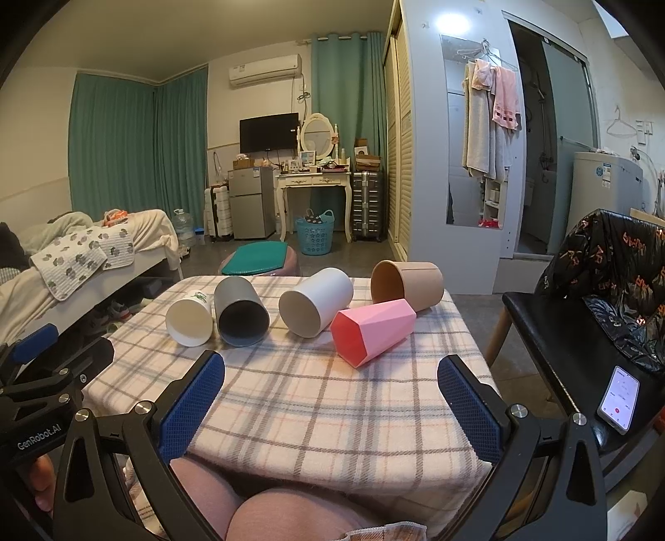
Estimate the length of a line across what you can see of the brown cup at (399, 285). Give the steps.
True span: about 11.5 cm
Endpoints: (370, 284), (443, 288)
Span in the image = sqrt((443 - 370)^2 + (288 - 284)^2) = 73 px
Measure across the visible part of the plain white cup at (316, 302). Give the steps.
True span: about 11.4 cm
Endpoints: (286, 324), (350, 279)
Span in the image = sqrt((350 - 286)^2 + (324 - 279)^2) = 78 px
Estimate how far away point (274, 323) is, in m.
0.375
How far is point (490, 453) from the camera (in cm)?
5.6
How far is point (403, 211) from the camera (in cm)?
179.4
